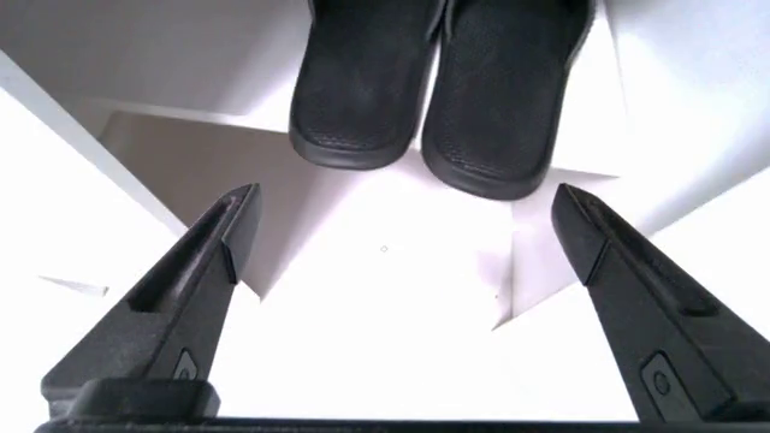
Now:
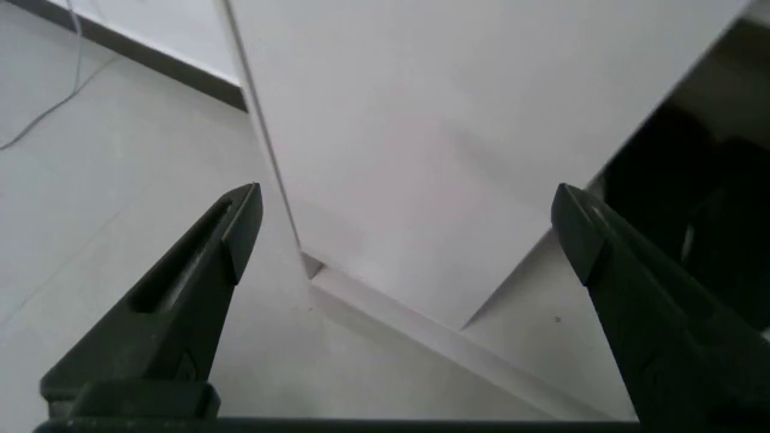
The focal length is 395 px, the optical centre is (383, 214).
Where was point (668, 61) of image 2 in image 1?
out of view
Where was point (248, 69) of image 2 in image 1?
out of view
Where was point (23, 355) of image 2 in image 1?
out of view
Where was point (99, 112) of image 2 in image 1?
out of view
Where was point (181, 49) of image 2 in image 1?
out of view
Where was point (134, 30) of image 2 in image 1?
out of view
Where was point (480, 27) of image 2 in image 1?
out of view
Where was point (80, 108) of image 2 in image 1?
out of view
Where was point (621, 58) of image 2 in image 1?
out of view
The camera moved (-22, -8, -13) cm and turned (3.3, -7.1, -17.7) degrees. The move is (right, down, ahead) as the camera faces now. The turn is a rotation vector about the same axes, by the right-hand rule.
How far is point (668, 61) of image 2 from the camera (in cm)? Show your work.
Match in image 1: out of view, so can't triangulate
Depth by eye ~ 17.8 cm
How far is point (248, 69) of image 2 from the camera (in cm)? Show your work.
Match in image 1: out of view, so can't triangulate
Depth by eye ~ 32.4 cm
